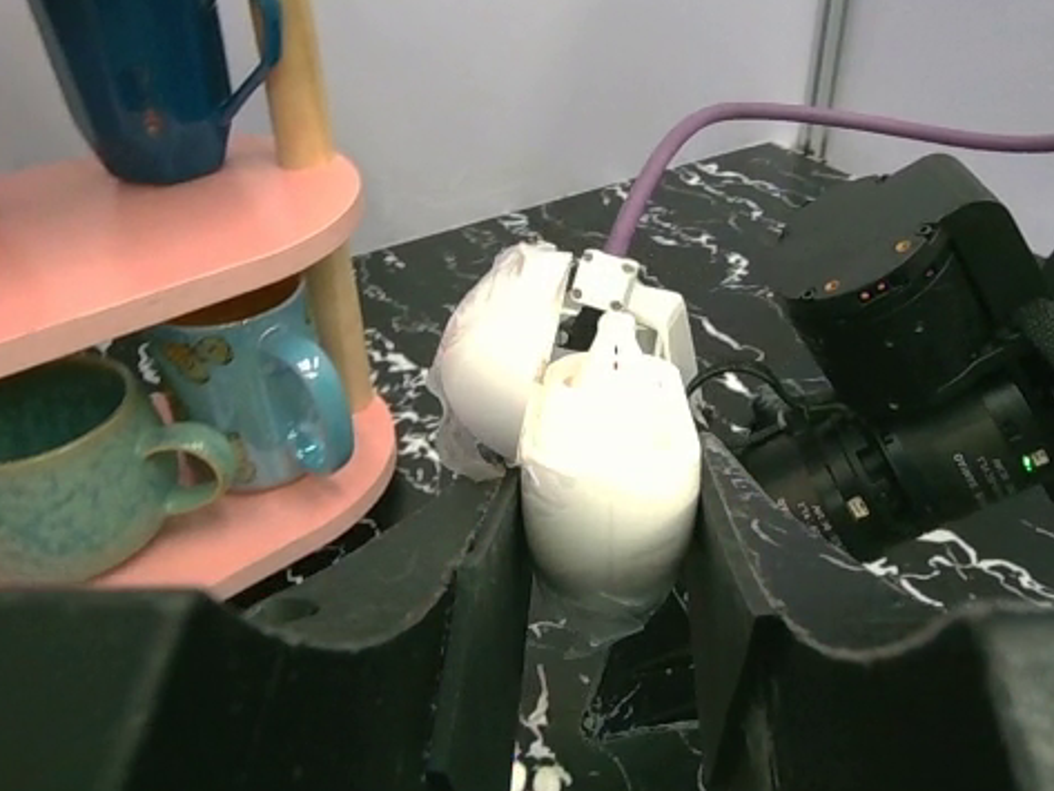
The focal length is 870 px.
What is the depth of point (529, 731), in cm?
40.5
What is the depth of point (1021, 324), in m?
0.258
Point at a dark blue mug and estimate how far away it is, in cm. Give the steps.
Location: (123, 3)
Edge pixels: (59, 80), (277, 0)
Span in pixels = √((277 − 59)² + (80 − 0)²) = 232 px
True span ≈ 10.8 cm
Distance from the camera = focal length × true span ÷ span in pixels = 870 × 10.8 ÷ 232 = 40.5 cm
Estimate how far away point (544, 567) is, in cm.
11.4
